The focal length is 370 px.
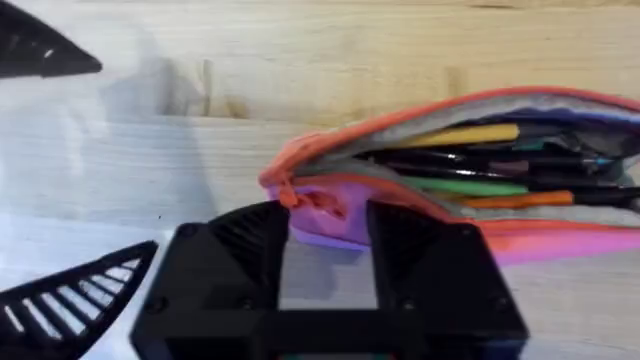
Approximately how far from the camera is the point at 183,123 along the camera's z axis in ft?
0.96

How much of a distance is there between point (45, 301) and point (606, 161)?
0.29 meters

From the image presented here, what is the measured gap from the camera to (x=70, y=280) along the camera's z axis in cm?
15.8

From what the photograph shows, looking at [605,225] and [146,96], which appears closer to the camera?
[605,225]

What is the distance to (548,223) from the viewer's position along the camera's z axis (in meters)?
0.19

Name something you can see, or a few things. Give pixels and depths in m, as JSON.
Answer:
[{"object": "pink bag", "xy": [330, 165], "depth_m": 0.206}, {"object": "table", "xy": [301, 60], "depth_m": 0.281}]

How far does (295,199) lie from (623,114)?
0.531 feet

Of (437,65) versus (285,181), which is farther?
(437,65)

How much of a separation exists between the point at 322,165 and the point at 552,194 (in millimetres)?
132

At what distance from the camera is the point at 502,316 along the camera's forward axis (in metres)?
0.10

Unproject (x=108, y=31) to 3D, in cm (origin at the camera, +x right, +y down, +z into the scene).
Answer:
(-18.0, -12.0, 30.4)

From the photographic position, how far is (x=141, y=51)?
0.30 m

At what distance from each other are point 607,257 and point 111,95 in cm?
39.1

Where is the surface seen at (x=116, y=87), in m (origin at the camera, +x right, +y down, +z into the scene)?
(-0.171, -0.072, 0.301)

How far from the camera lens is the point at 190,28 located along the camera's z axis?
0.966 feet

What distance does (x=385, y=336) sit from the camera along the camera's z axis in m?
0.09

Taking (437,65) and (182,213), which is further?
(182,213)

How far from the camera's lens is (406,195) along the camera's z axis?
206 mm
